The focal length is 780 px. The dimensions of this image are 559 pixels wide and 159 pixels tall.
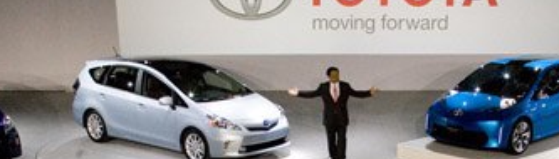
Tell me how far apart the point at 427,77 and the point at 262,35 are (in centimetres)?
287

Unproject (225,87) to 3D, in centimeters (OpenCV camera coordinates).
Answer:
(-68, 11, 1007)

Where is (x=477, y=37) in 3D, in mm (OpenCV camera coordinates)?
(3294, -699, 12751)

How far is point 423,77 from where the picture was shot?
13110 millimetres

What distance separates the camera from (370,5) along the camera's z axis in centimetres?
1269

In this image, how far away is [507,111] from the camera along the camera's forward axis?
28.1 ft

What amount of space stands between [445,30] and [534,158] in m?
4.54

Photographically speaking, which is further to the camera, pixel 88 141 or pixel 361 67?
pixel 361 67

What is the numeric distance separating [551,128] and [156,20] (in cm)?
666

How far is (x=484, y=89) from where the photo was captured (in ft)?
30.1

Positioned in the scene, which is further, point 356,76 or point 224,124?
point 356,76

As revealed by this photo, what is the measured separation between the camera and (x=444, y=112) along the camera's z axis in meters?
8.93

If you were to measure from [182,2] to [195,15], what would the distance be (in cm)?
30

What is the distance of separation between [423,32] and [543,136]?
13.3 ft

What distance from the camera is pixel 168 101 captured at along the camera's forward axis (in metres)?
9.04

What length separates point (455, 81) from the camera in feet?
43.0

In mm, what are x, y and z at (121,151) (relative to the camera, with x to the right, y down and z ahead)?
(-1904, 876, 9640)

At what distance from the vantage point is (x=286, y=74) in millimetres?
13245

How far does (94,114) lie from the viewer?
10.0 m

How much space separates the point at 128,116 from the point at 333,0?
4478mm
